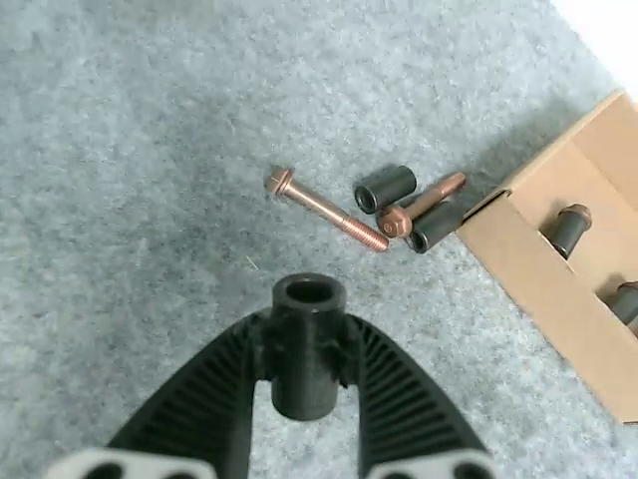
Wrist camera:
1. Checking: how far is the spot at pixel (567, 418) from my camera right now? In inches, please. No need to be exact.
10 inches from the camera.
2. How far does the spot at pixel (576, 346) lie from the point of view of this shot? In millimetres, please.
It's roughly 254 millimetres from the lens.
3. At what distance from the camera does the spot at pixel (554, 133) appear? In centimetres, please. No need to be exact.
35 centimetres or so.
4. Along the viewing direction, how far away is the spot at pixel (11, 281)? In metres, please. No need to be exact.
It's roughly 0.19 metres from the lens.
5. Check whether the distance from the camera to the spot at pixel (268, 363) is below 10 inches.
Yes.
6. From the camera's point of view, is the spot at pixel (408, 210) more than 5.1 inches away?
Yes.
